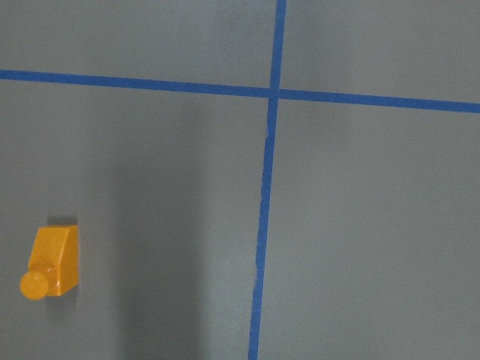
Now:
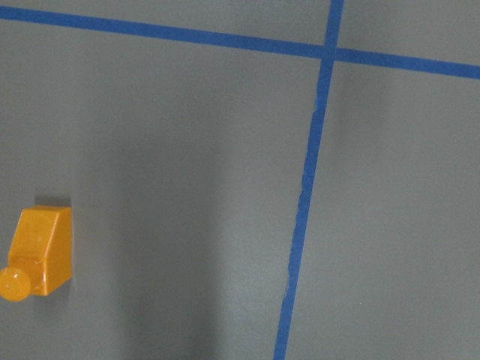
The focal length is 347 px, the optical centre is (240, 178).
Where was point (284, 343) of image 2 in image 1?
[257, 328]
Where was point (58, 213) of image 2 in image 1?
[67, 229]
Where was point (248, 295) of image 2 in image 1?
[225, 288]
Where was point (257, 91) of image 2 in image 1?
[222, 124]
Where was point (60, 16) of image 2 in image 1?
[67, 76]
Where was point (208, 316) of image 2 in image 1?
[193, 308]
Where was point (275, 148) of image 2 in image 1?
[239, 167]
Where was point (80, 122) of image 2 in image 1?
[84, 156]
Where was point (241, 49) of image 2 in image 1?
[208, 94]
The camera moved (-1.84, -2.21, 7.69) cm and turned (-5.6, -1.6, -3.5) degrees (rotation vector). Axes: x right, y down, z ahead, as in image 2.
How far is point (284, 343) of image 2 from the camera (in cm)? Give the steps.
In image 1: (257, 328)
Lens distortion: small
Corrected for the turn = (257, 328) rotated by (5.6, 1.6, 3.5) degrees = (258, 290)
Parallax in y = 290 - 343 = -53 px
Pixels from centre = 290 - 178 = 112 px
Depth = (focal length · move down - pixels from centre · move ahead) / parallax = (347 · (-2.21) - 112 · 7.69) / (-53) = (-766.87 - 861.28) / (-53) = -1628.15 / (-53) = 30.7 cm
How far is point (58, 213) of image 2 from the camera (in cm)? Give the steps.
In image 1: (67, 229)
Lens distortion: small
Corrected for the turn = (67, 229) rotated by (5.6, 1.6, 3.5) degrees = (79, 184)
Parallax in y = 184 - 213 = -29 px
Pixels from centre = 184 - 178 = 6 px
Depth = (focal length · move down - pixels from centre · move ahead) / parallax = (347 · (-2.21) - 6 · 7.69) / (-29) = (-766.87 - 46.14) / (-29) = -813.01 / (-29) = 28.0 cm
